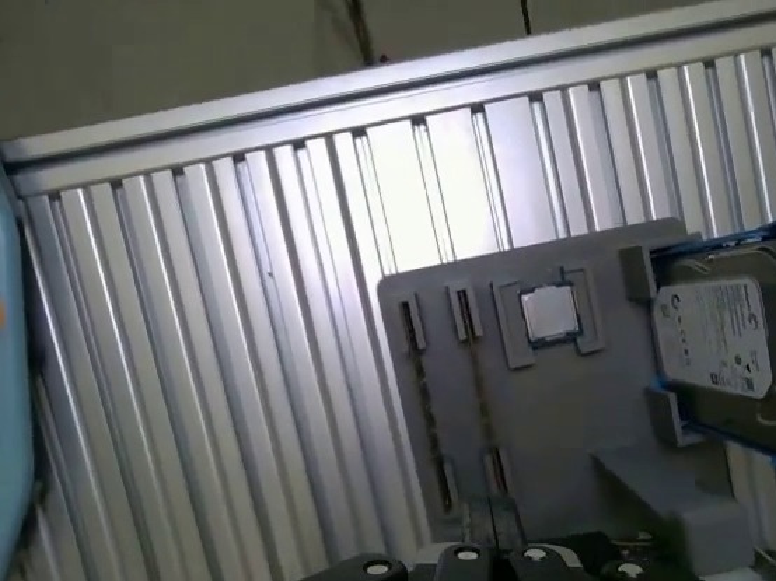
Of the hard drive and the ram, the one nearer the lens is the hard drive.
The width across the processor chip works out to 1.3 in.
